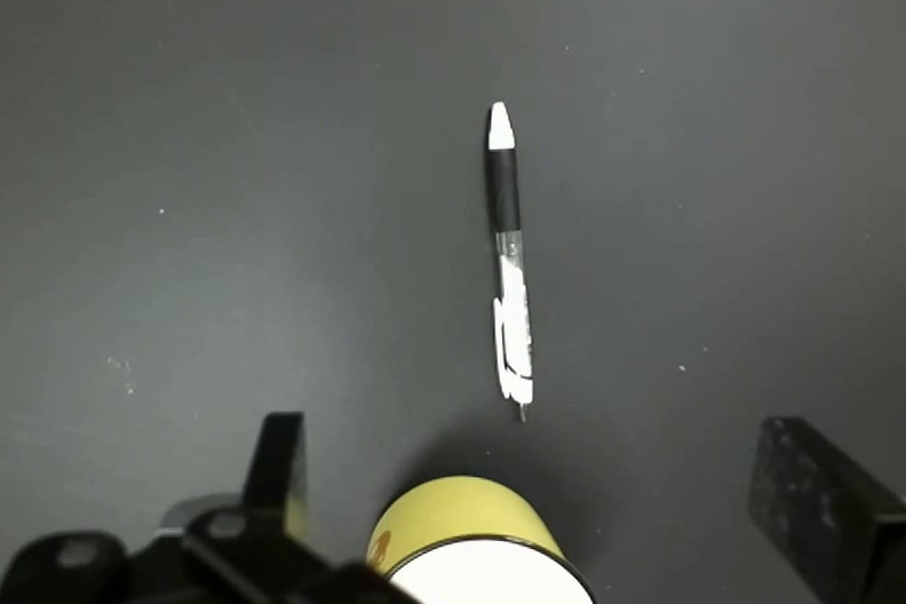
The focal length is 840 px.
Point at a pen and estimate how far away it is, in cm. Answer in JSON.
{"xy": [508, 307], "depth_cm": 37.4}
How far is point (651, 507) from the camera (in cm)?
39.7
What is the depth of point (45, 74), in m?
0.362
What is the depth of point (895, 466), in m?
0.393
